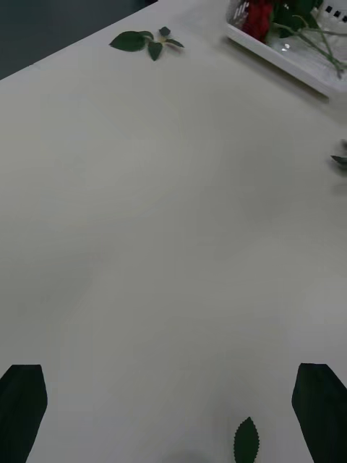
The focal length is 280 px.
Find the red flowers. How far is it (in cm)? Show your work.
Position in the image: (257, 18)
Edge pixels: (246, 16), (270, 22)
Apparent span = sqrt((270 - 246)**2 + (22 - 16)**2) = 25 px
Physical span ~ 5.8 cm
Distance from the camera = focal length * physical span / apparent span = 280 * 5.8 / 25 = 65.0 cm
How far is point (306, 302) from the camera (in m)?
0.420
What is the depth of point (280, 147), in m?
0.559
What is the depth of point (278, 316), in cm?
39.9
